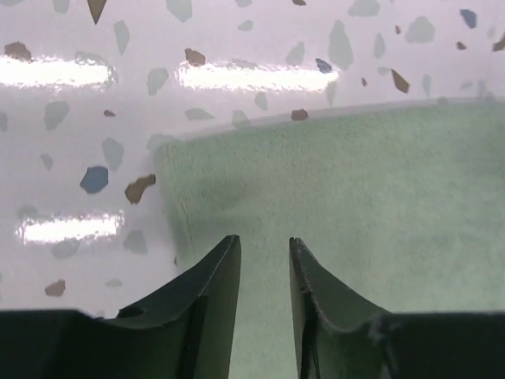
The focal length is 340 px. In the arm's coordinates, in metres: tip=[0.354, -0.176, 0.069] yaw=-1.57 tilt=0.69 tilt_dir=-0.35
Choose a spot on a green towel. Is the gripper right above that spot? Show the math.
Green towel: at (404, 198)
Going straight down, the gripper lands at: (240, 210)
Offset right in the image ≈ 0.115 m
Offset up in the image ≈ 0.001 m
Image right, in the arm's axes = (cos(yaw), sin(yaw)) = (cos(-1.57), sin(-1.57)) = (0.001, -1.000)
Image up, in the arm's axes = (-sin(yaw), cos(yaw)) = (1.000, 0.001)
Move = offset right * image right + offset up * image up = 0.115 * (0.001, -1.000) + 0.001 * (1.000, 0.001) = (0.001, -0.115) m
New position = tip + move = (0.354, -0.176) + (0.001, -0.115) = (0.355, -0.291) m
Distance to move = sqrt(0.001^2 + (-0.115)^2) = 0.115 m
Lined up (within 0.02 m)? 0.115 >= 0.02, so no
